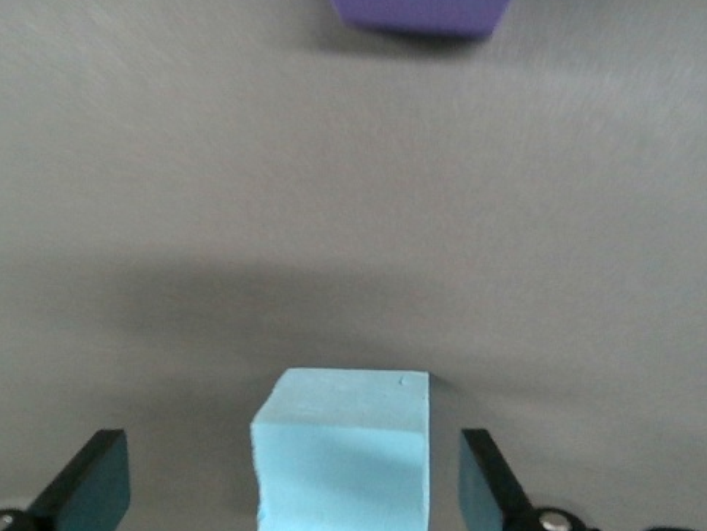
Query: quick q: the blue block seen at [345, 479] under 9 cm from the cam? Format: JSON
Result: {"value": false}
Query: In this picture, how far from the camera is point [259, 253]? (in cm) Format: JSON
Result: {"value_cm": 24.7}
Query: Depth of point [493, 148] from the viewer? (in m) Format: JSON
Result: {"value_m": 0.231}
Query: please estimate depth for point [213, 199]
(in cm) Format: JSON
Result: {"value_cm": 24.5}
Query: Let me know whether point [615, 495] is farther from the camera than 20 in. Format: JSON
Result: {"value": false}
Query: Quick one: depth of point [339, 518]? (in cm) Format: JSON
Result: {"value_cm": 18.7}
